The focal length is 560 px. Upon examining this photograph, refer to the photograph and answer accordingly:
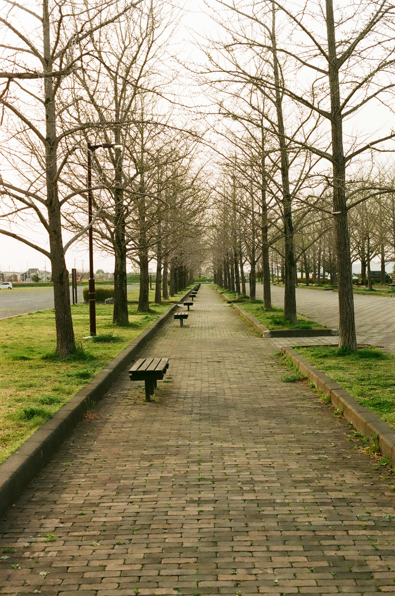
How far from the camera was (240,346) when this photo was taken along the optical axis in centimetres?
1373

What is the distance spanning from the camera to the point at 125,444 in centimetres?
580

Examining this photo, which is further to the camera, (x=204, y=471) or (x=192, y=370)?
(x=192, y=370)

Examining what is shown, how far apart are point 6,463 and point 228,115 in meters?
6.77

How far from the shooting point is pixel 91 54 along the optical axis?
8570mm

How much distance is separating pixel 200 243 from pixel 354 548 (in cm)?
4375

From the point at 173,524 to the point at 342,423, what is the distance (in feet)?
10.6

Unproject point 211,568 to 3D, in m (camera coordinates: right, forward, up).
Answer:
(0.08, 3.26, -1.58)

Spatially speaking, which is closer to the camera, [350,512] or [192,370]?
[350,512]

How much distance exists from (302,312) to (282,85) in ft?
51.7

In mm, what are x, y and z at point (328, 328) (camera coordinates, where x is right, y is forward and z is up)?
(3632, 15477, -836)

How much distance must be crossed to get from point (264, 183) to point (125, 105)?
517 centimetres

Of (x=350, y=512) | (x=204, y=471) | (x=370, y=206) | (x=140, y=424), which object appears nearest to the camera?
(x=350, y=512)

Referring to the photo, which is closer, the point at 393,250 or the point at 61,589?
the point at 61,589

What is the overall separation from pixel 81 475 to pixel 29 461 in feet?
1.53

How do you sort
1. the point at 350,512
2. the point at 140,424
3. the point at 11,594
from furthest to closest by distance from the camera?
1. the point at 140,424
2. the point at 350,512
3. the point at 11,594

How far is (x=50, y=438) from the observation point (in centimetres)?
542

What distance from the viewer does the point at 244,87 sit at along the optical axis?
9.94 m

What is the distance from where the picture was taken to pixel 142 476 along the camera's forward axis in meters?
4.84

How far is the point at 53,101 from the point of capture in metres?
9.88

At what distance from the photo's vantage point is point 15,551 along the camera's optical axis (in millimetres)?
3506

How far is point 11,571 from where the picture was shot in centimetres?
327

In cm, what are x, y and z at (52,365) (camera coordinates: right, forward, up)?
(-249, 959, -117)
